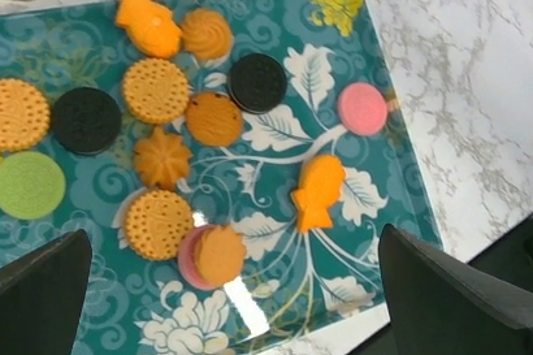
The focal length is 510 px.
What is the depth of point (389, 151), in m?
0.425
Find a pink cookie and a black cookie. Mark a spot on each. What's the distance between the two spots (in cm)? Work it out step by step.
Pink cookie: pixel (362, 104), depth ≈ 41.6 cm
Black cookie: pixel (83, 115), depth ≈ 34.0 cm
Difference across the image ≈ 20.5 cm
Depth difference = 41.6 - 34.0 = 7.6 cm
Distance = √(difference across the image² + depth difference²) = √(20.5² + 7.6²) = 21.9 cm
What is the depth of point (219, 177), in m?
0.375
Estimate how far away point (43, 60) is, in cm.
35.0
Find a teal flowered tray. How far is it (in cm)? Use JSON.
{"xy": [154, 333], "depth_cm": 34.4}
